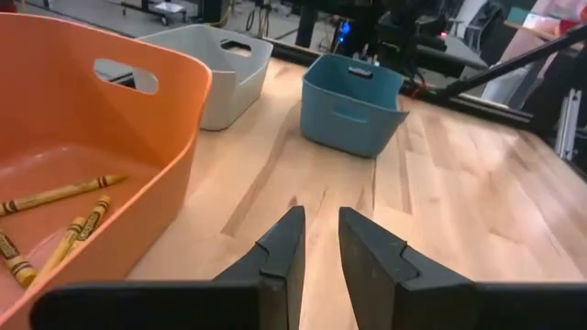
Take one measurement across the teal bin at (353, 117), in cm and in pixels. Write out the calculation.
True size ≈ 12.7 cm
Opposite edges: (303, 93), (403, 120)
Size in pixels = sqrt((403 - 303)^2 + (120 - 93)^2) = 104 px
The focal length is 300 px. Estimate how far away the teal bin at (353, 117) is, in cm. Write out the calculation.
Distance from the camera = focal length * true size / size in pixels = 300 * 12.7 / 104 = 36.6 cm
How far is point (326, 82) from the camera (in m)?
0.528
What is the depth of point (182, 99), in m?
0.245
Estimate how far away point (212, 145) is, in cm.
35.6
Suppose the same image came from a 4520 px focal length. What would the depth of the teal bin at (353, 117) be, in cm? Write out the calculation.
Distance from the camera = focal length * true size / size in pixels = 4520 * 12.7 / 104 = 552.0 cm
